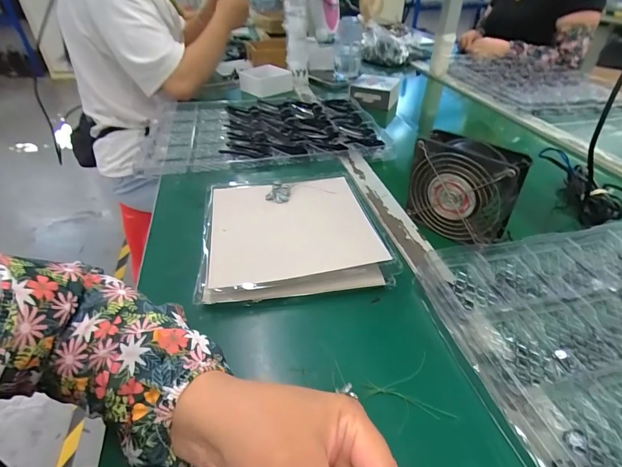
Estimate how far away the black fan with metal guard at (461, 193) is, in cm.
41.6
